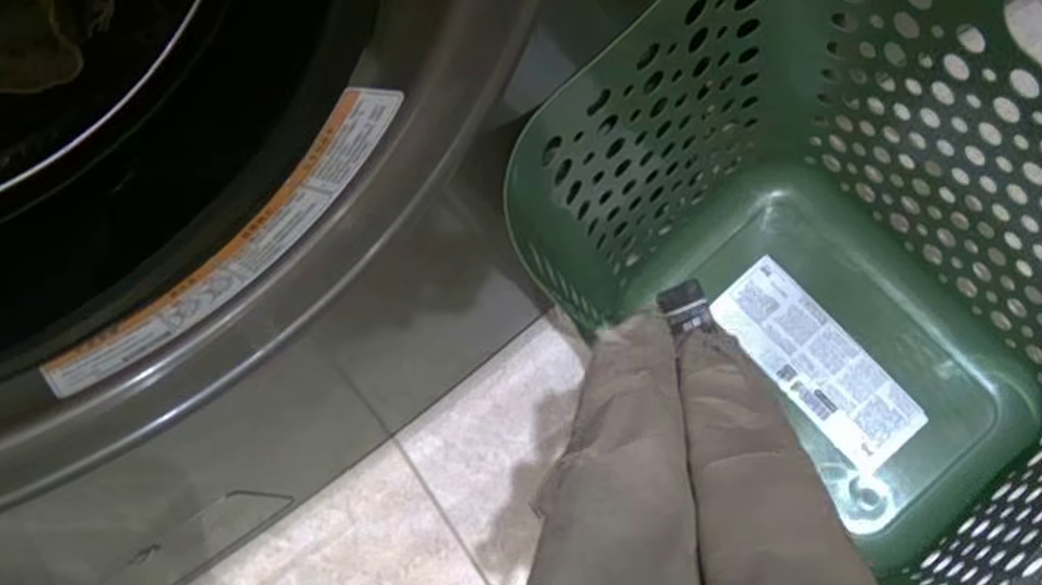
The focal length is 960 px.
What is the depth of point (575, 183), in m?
0.608
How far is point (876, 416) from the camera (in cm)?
76.4
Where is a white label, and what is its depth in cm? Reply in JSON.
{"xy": [843, 391], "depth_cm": 77.2}
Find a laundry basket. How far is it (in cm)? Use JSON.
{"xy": [817, 143], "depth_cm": 74.0}
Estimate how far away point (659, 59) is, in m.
0.561
